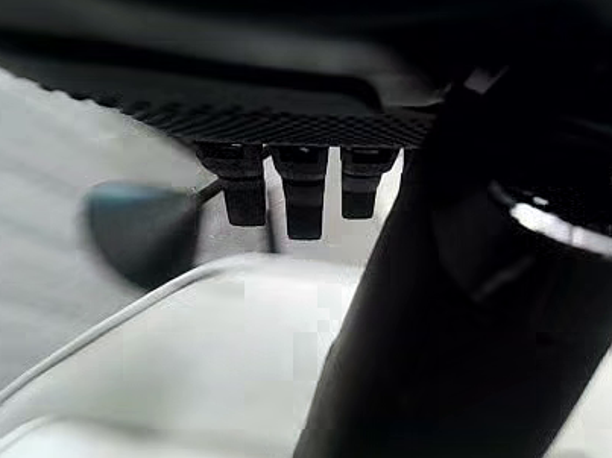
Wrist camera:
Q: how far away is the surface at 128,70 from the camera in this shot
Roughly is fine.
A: 7 centimeters or so.
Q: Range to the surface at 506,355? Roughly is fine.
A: I'd say 7 centimeters.
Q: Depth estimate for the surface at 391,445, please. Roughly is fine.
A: 10 centimeters from the camera.
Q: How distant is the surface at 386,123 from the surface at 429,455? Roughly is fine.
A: 7 centimeters or so.
